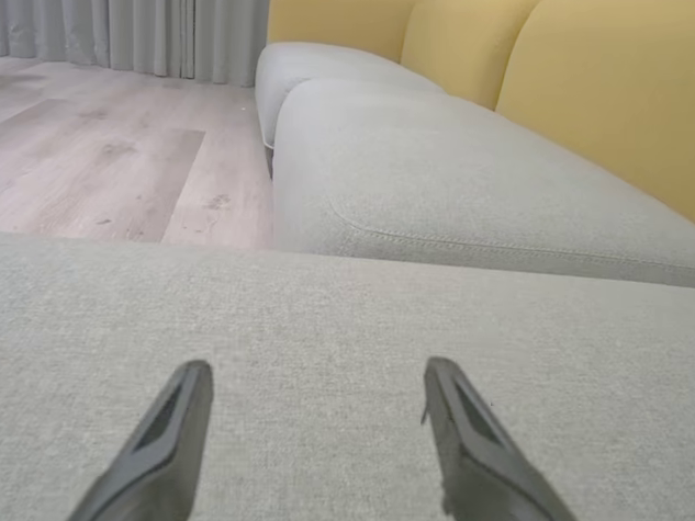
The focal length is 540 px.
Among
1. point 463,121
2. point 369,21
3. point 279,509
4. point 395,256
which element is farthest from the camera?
point 369,21

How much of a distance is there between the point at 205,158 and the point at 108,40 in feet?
6.39

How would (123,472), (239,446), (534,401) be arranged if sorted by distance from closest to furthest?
(123,472) < (239,446) < (534,401)

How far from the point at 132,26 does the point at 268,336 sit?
3.57 m

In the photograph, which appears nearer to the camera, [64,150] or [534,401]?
[534,401]

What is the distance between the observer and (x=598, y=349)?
1.012 feet

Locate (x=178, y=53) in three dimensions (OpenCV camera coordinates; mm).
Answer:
(-1035, -1259, 3400)

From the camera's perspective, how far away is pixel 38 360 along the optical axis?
0.739 ft

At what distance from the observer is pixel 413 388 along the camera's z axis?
244mm

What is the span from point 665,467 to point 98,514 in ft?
0.77

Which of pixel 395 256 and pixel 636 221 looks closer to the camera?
pixel 395 256

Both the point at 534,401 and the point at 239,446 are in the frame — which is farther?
the point at 534,401

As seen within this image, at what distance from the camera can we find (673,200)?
0.91m

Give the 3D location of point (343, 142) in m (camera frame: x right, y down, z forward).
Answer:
(-0.008, -0.176, 0.840)

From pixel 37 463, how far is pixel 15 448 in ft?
0.04

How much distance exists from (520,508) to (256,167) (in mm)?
1891

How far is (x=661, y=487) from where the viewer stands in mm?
210

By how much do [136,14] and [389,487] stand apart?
3.67 metres

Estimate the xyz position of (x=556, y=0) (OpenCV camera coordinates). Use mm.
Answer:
(515, -641, 1446)

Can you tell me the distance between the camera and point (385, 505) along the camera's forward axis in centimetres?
18.1

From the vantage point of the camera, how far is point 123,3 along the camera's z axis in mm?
3248

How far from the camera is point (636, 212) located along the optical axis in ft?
2.37

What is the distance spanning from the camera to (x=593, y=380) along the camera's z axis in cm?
27.5
